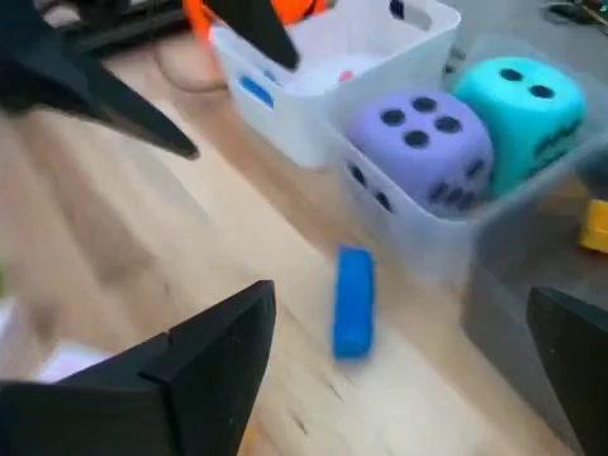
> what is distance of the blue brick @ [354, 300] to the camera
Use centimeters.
about 24.8 centimeters
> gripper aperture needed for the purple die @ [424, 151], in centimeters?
about 10.4 centimeters
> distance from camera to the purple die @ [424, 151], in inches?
about 9.9 inches
